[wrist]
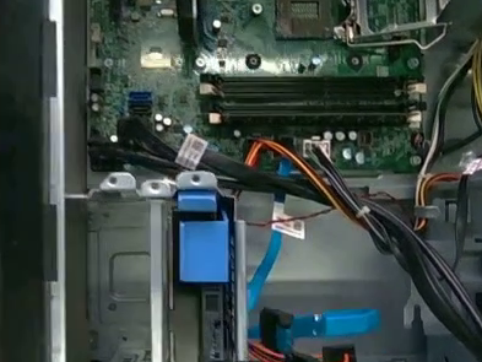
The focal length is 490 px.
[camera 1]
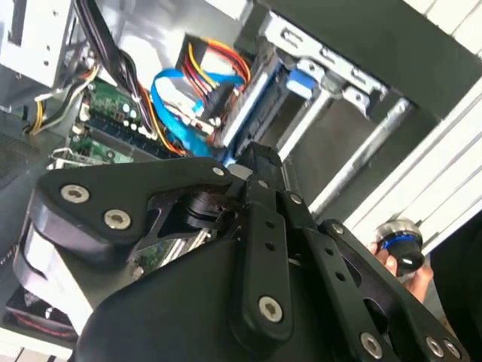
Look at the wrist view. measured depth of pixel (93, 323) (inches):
13.9
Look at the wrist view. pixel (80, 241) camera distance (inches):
13.1
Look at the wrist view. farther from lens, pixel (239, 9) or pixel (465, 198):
pixel (239, 9)
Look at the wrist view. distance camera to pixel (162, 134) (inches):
13.8
